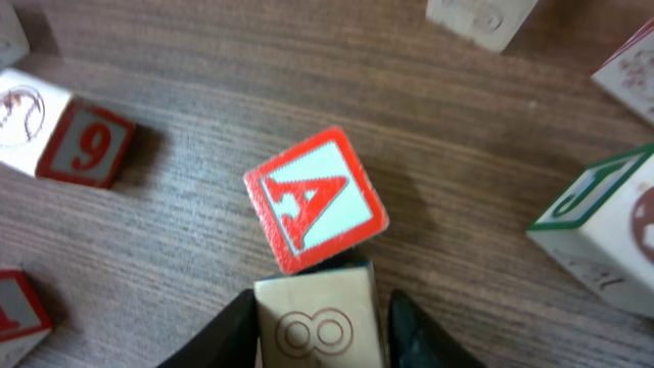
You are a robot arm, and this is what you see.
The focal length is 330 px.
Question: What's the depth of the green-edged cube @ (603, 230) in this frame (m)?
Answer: ~0.073 m.

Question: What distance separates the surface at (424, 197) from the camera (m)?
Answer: ~0.109 m.

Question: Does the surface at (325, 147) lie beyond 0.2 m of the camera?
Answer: No.

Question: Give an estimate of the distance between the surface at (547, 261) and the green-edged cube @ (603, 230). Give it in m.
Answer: ~0.031 m.

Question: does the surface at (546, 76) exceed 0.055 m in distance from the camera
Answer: Yes.

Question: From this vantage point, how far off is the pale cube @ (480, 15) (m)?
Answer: ~0.101 m.

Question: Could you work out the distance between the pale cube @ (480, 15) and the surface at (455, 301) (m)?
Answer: ~0.088 m.

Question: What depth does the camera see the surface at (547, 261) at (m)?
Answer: ~0.100 m.

